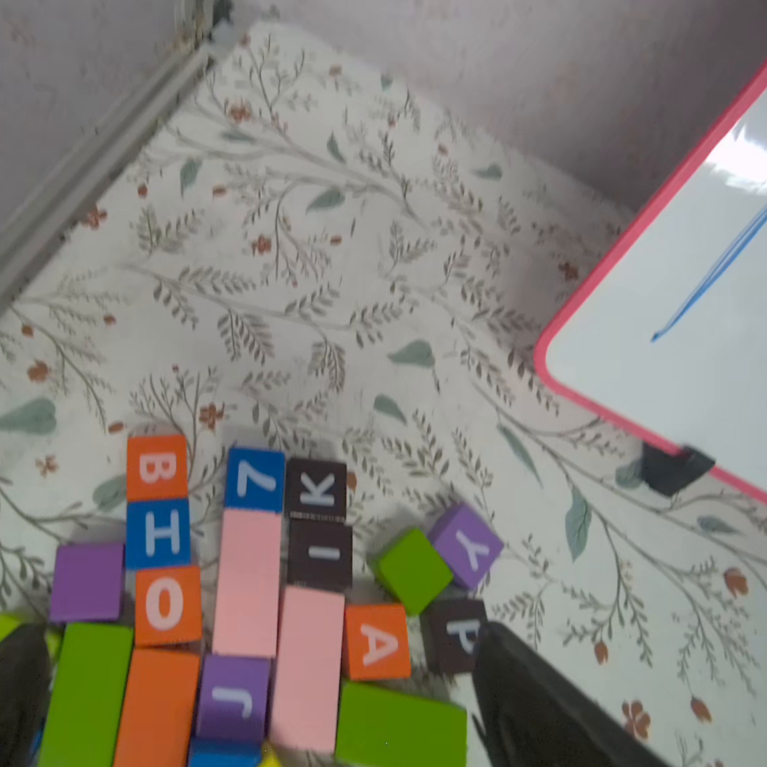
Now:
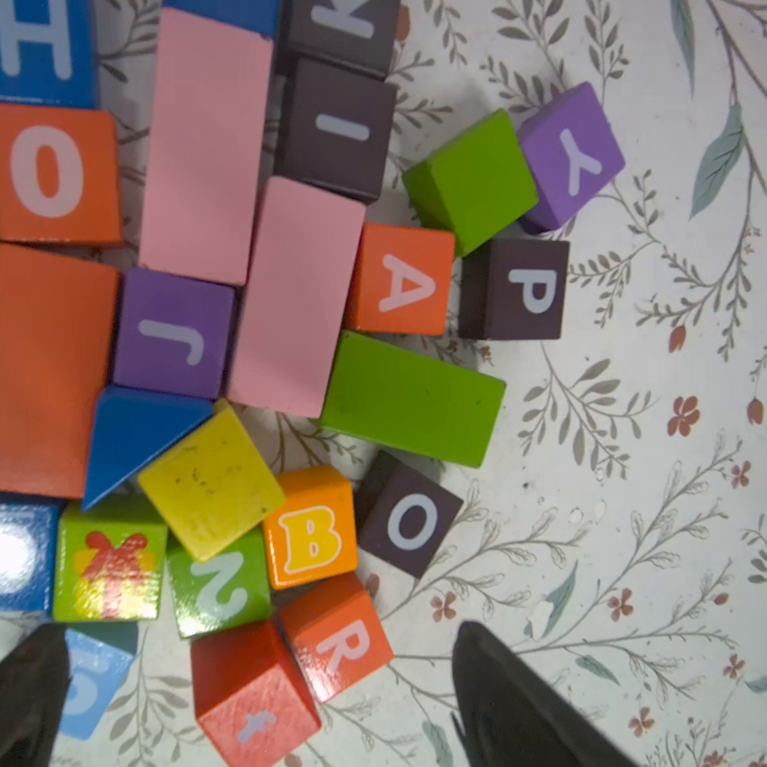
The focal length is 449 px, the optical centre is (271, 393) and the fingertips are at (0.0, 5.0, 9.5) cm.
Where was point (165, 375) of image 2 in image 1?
[228, 727]
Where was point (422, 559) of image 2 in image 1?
out of view
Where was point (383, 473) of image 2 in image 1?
out of view
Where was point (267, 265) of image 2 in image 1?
[288, 642]
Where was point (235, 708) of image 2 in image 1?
out of view
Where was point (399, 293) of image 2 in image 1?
[374, 650]
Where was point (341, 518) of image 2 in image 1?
out of view
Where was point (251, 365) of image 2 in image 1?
[283, 715]
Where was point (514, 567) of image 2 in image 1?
out of view
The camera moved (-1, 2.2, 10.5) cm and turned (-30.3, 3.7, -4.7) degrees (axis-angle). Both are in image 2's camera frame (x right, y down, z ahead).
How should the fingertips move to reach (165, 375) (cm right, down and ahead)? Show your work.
Match in image 1: (228, 727)
Lens distortion: small, but non-square pixels can throw off triangulation
Depth ≈ 12.4 cm
Right of the camera = (x − centre x) × depth ÷ focal length = (165 − 271) × 12.4 ÷ 449 = -2.9 cm
Down from the camera = (y − centre y) × depth ÷ focal length = (375 − 393) × 12.4 ÷ 449 = -0.5 cm
From the fingertips = (right, down, depth) − fingertips = (-2.9, -0.5, 12.4) − (0.0, 5.0, 9.5) = (-2.9, -5.5, 2.9) cm
Would the fingertips close on that exact spot? no
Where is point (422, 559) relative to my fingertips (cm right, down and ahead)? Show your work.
Match in image 1: out of view, so can't triangulate
Depth ≈ 15.2 cm
Right of the camera ≈ 5.2 cm
Down from the camera ≈ 5.3 cm
From the fingertips = (right, down, depth) − fingertips = (5.2, 5.3, 15.2) − (0.0, 5.0, 9.5) = (5.2, 0.3, 5.7) cm
Would the fingertips close on that exact spot? no
